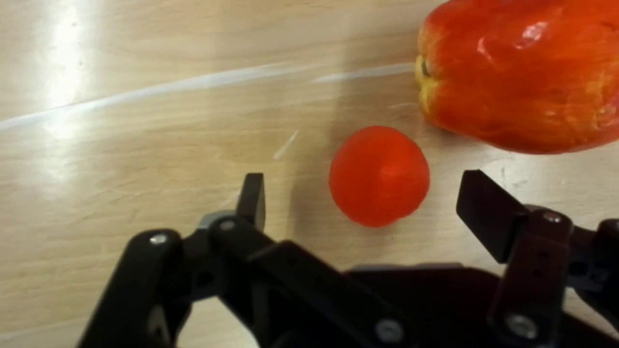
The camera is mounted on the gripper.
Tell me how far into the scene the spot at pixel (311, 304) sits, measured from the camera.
Around 7.4 cm.
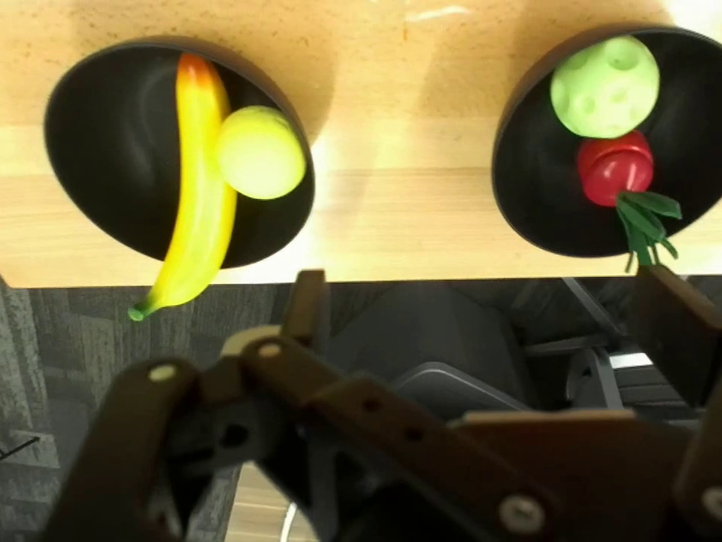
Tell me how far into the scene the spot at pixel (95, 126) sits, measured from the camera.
Around 37.3 cm.
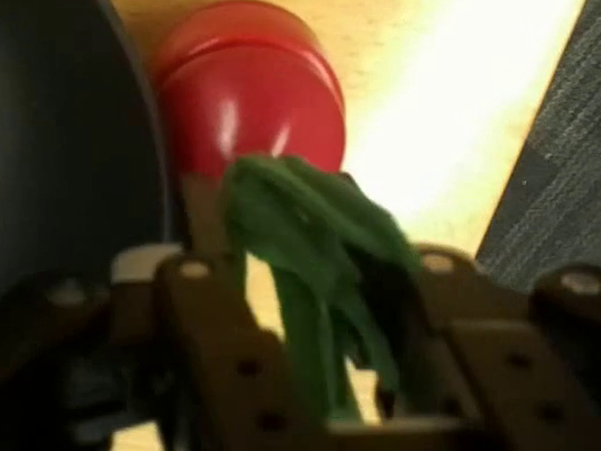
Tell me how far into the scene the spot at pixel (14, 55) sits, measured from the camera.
Around 20.2 cm.
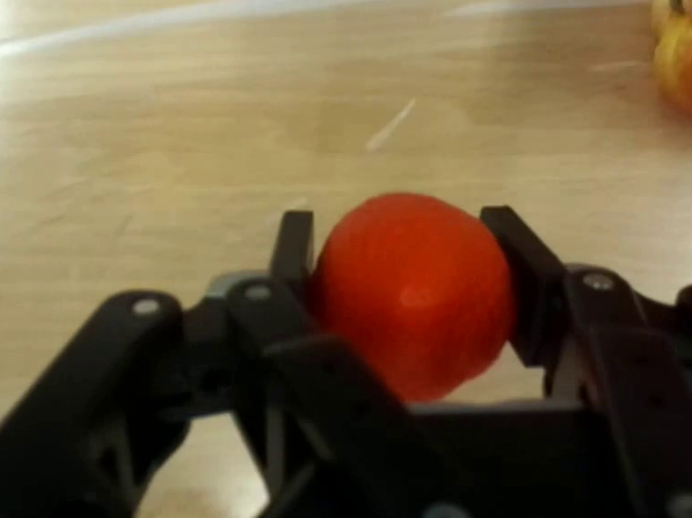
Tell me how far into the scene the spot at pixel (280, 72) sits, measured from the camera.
Around 19.6 cm.
